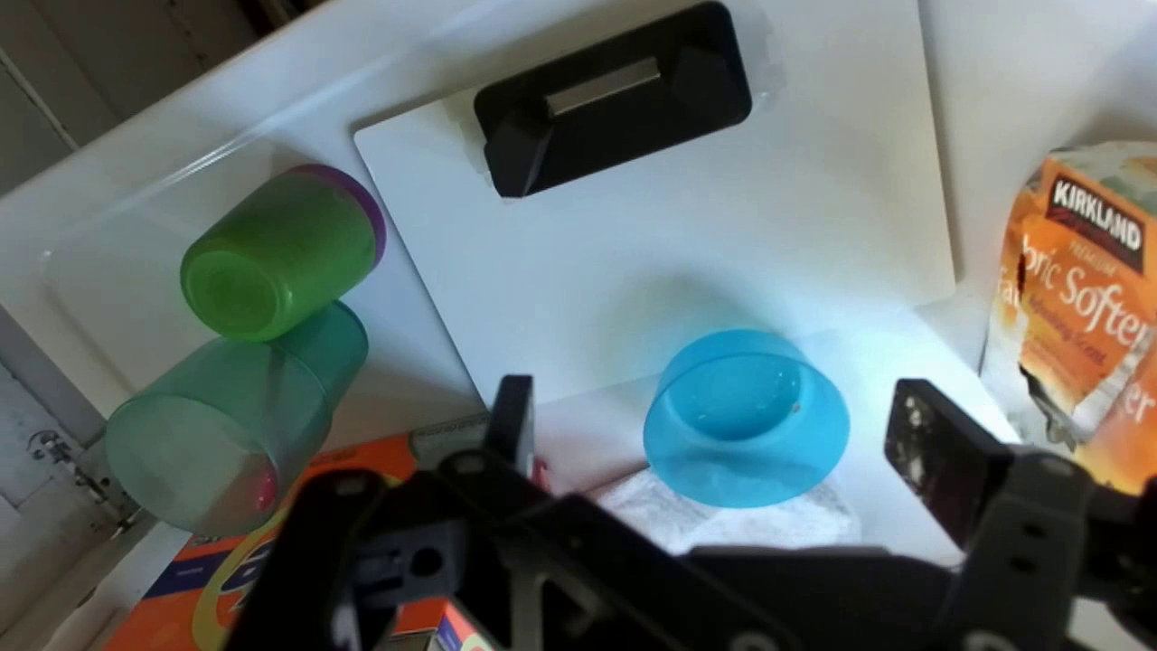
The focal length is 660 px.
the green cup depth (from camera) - 12.8 in
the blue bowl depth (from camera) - 17.3 in
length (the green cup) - 4.6 in
